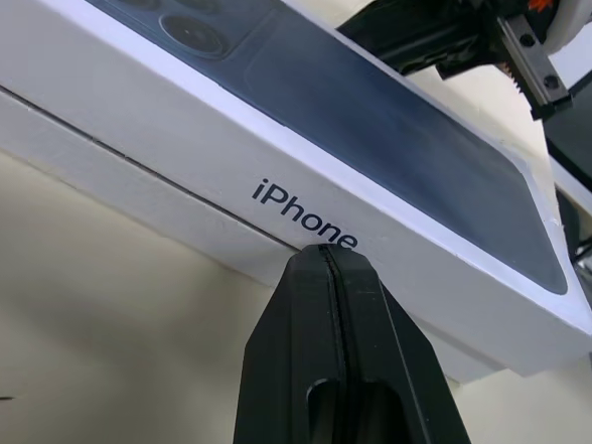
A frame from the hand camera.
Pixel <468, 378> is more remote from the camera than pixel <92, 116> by 44 millimeters.
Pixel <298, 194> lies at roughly 90 millimeters from the camera.
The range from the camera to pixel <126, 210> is 104 millimeters.
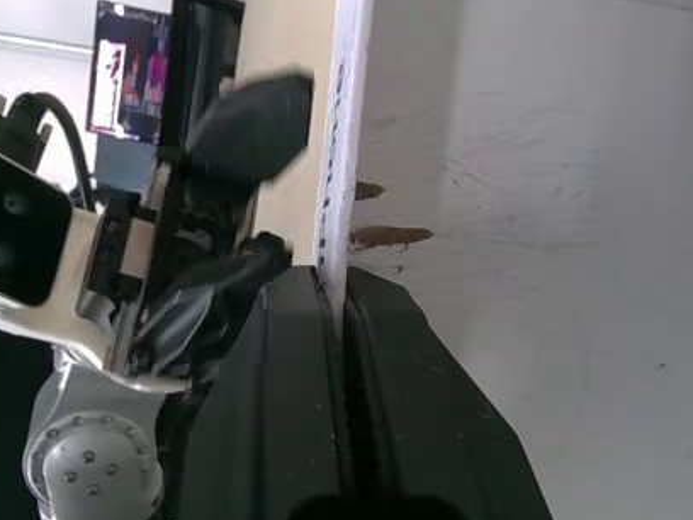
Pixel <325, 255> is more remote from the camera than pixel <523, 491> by 25 millimeters.
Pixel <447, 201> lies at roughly 119 millimeters from the camera.
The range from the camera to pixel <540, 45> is 124 millimeters.
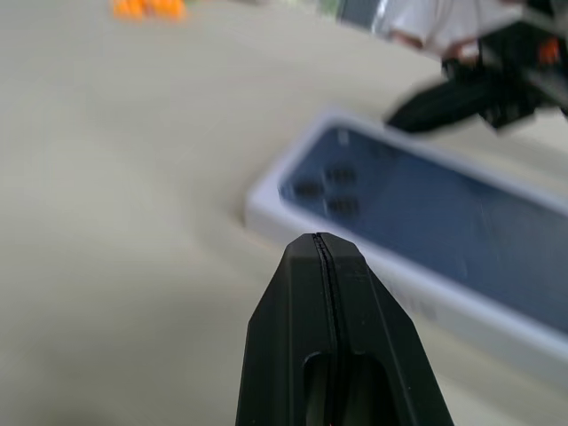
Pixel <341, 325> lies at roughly 61 millimeters from the camera.
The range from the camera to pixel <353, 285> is 69 millimeters.
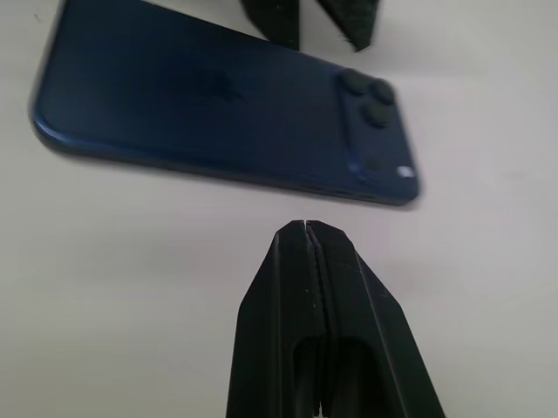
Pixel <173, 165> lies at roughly 124 millimeters from the camera.
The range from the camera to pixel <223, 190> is 129 millimeters.
